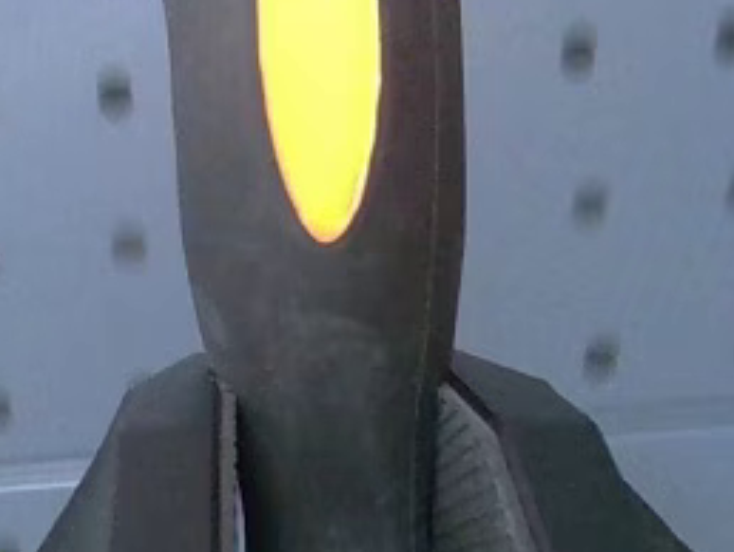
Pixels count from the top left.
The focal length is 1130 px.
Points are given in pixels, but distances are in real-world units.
Distance (the spot at <297, 368>, the spot at <288, 81>) ... 2.1 cm.
distance from camera to the spot at <271, 160> ... 8.1 cm.
spatial distance the spot at <550, 456> to the spot at <294, 72> ... 3.2 cm.
range to the spot at <288, 81> ... 8.1 cm.
the spot at <260, 502> depth estimate ... 8.5 cm.
